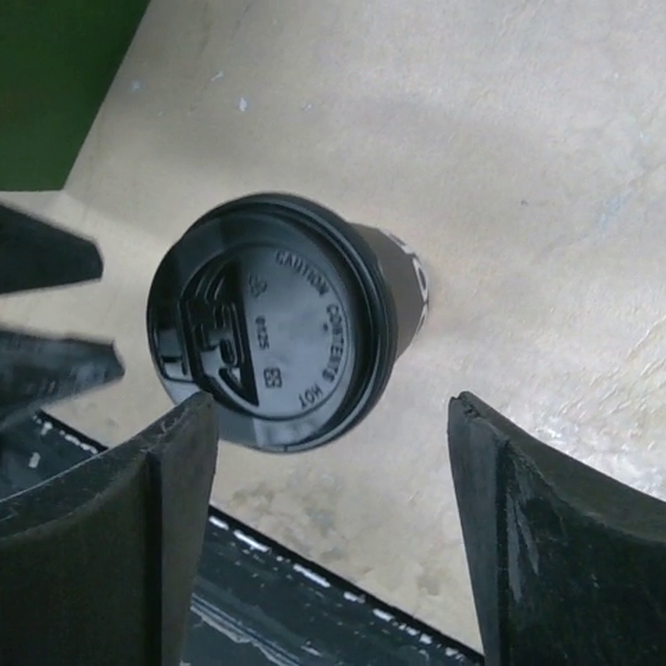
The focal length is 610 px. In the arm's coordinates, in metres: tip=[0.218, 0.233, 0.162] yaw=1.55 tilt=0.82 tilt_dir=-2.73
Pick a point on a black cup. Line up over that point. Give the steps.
Black cup: pixel (289, 297)
Where the gripper would land: (395, 367)
Gap right in the picture ≈ -0.032 m
Gap up in the picture ≈ 0.022 m
Picture right, in the arm's axes = (cos(yaw), sin(yaw)) = (cos(1.55), sin(1.55)) = (0.021, 1.000)
Picture up, in the arm's axes = (-sin(yaw), cos(yaw)) = (-1.000, 0.021)
Move = gap right × picture right + gap up × picture up = -0.032 × (0.021, 1.000) + 0.022 × (-1.000, 0.021) = (-0.023, -0.032) m
Goal = tip + move = (0.218, 0.233) + (-0.023, -0.032) = (0.195, 0.201) m
Length of the move = √((-0.023)² + (-0.032)²) = 0.039 m
Already lined up (within 0.02 m)? 0.039 ≥ 0.02, so no
